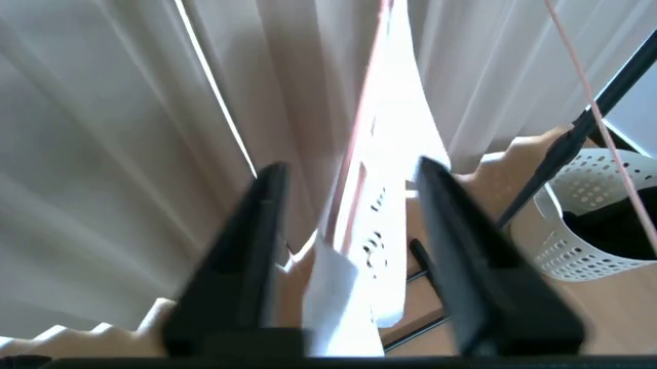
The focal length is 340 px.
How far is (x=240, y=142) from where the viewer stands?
680 mm

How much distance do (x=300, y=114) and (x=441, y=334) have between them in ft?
2.81

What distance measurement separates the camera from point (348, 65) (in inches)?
24.72

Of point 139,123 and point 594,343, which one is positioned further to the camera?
point 594,343

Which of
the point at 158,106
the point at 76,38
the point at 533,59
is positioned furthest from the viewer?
the point at 533,59

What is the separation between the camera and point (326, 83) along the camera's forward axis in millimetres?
642

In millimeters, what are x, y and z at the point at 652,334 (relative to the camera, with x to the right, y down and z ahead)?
(997, 457, 1010)

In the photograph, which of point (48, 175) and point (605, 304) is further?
point (605, 304)

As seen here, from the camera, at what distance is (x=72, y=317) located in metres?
0.93

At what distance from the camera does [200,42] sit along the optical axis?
1.580ft

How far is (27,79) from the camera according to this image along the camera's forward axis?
16.70 inches

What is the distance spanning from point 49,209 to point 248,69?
17.48 inches

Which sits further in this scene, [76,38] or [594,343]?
[594,343]

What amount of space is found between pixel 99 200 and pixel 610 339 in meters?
1.43

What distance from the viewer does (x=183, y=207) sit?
2.522 ft

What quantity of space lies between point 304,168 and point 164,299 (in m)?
0.67

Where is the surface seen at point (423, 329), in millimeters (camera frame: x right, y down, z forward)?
(320, 472, 1082)

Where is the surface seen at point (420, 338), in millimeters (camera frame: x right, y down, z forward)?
(308, 499, 1073)

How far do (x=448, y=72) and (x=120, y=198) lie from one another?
0.74 meters

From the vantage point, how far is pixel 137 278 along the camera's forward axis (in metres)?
0.91

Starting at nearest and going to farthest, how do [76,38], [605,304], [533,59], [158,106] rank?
[76,38]
[158,106]
[533,59]
[605,304]

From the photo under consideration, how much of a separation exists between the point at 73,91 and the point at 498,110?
101.7cm

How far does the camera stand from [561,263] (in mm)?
1004
